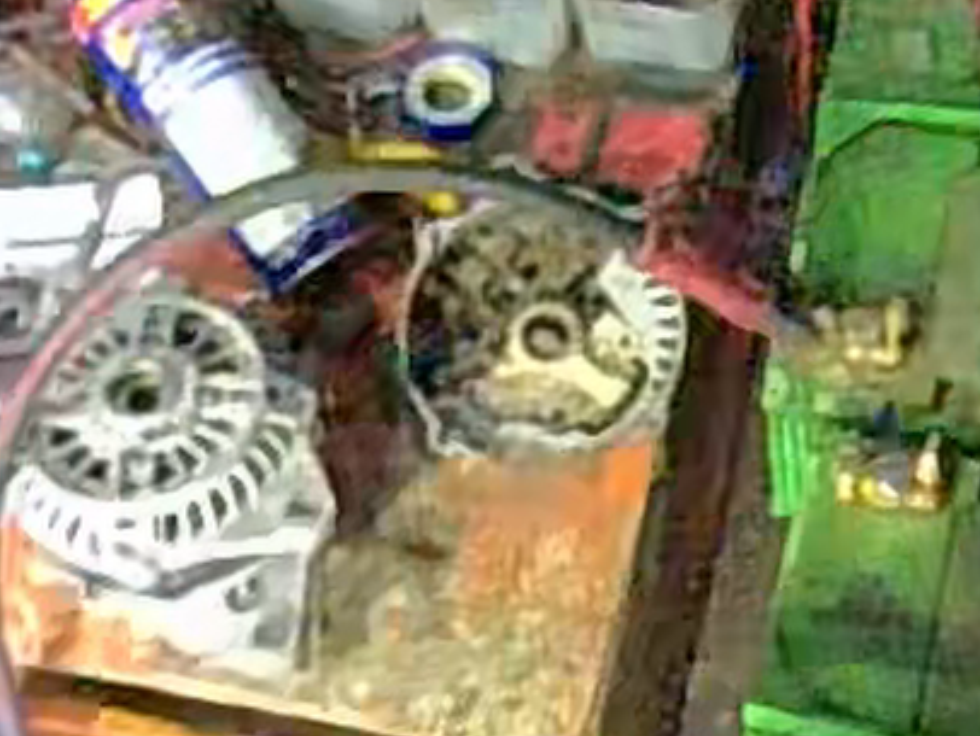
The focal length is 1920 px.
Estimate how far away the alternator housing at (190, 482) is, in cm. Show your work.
Opposite edges: (174, 285), (176, 654)
Physical size: about 17.2 cm
Size in pixels = sqrt((176 - 174)^2 + (654 - 285)^2) = 369 px
Distance from the camera = focal length * physical size / size in pixels = 1920 * 17.2 / 369 = 89.5 cm
